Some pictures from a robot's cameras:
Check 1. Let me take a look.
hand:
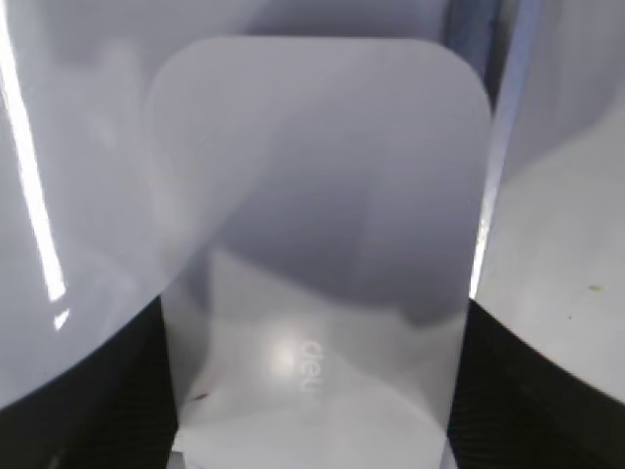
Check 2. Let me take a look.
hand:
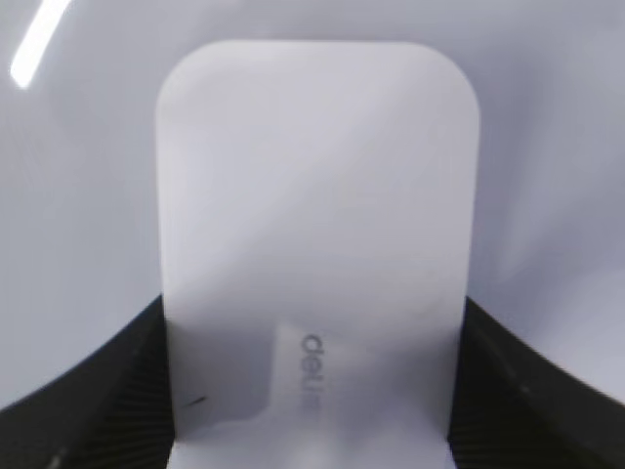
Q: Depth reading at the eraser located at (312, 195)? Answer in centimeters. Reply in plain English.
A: Roughly 9.2 cm.
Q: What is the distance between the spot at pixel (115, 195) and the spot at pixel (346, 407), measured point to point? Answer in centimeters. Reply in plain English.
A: The distance is about 8.3 cm.
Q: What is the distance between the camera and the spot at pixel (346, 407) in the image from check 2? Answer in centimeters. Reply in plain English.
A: Approximately 10.3 cm.
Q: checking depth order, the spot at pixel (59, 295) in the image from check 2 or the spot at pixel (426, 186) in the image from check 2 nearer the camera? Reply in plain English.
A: The spot at pixel (426, 186) in the image from check 2 is closest.
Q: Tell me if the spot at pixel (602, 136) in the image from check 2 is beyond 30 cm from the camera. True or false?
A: False.
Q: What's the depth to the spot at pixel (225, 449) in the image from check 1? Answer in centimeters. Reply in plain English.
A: It's 10.9 cm away.
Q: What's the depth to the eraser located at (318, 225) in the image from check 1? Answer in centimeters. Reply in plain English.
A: The depth is 9.2 cm.
